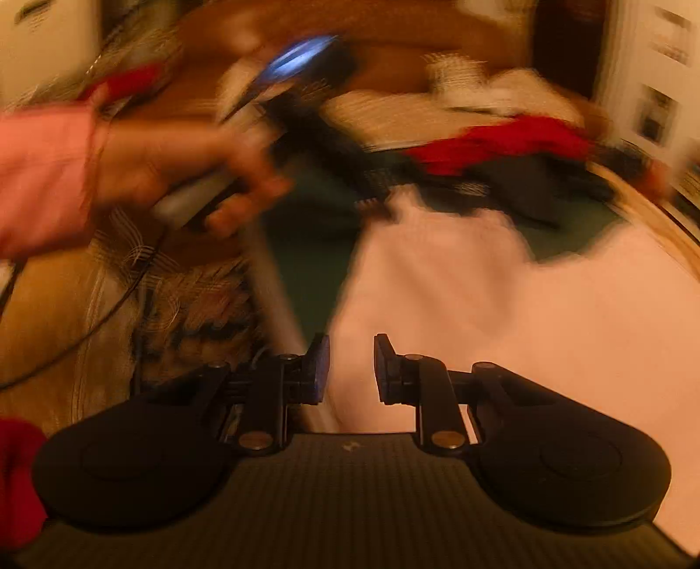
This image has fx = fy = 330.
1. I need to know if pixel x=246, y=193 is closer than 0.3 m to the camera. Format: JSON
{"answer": true}
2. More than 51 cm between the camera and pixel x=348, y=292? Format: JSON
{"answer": false}
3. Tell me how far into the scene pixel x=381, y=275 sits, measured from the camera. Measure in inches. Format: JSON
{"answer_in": 10.2}
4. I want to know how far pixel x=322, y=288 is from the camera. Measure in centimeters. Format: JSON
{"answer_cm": 25.1}
